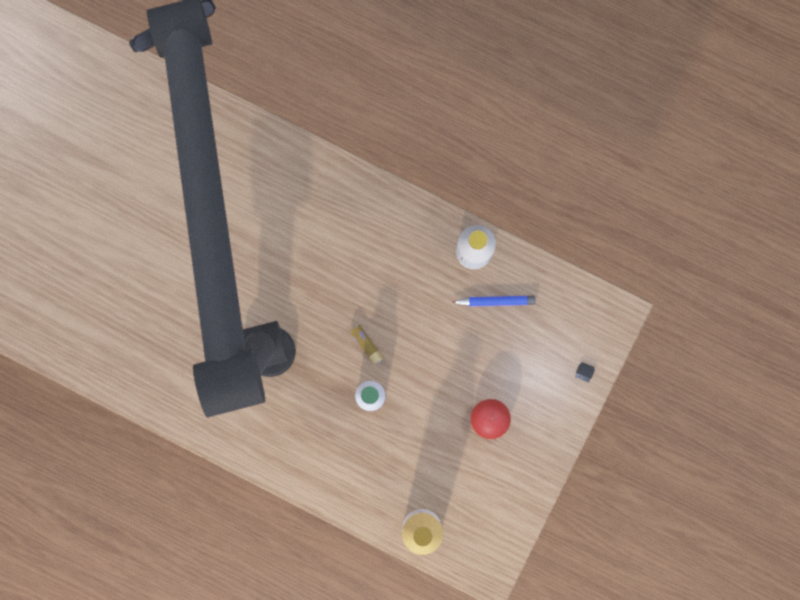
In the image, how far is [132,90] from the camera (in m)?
2.454

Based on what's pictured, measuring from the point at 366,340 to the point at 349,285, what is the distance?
10.2cm

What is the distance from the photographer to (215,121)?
244.8cm

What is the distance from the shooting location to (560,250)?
3.279 meters

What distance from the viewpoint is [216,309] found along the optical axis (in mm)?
1720

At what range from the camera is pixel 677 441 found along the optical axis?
323.9 cm

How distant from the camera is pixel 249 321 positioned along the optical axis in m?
2.418

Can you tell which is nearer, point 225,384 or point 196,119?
point 225,384

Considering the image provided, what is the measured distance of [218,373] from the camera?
1680mm

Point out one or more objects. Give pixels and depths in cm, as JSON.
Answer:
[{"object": "battery", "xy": [367, 344], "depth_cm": 239.2}]

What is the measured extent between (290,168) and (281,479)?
53.1 centimetres

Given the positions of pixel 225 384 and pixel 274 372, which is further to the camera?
pixel 274 372

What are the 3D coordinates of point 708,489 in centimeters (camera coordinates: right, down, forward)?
(70.2, 43.1, 322.9)

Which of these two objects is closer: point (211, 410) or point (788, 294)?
point (211, 410)

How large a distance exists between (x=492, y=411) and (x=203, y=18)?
0.834 metres

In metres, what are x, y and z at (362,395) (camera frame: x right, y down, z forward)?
(-0.061, 0.155, 2.307)

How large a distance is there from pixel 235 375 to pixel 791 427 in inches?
75.39

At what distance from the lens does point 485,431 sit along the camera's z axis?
234.4 cm
